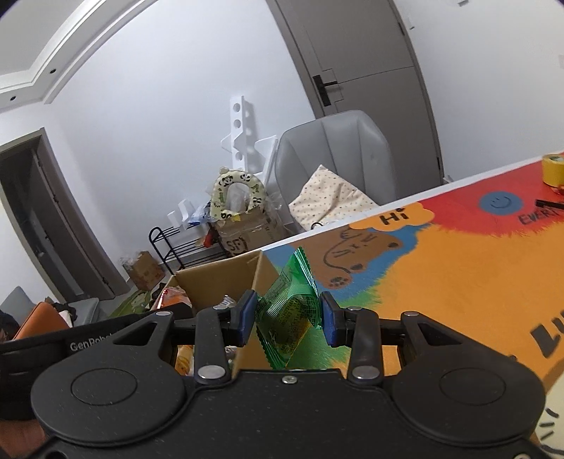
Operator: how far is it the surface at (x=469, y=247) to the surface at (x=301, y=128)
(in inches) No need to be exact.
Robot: 36 inches
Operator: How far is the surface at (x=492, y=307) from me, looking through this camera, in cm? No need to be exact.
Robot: 23 centimeters
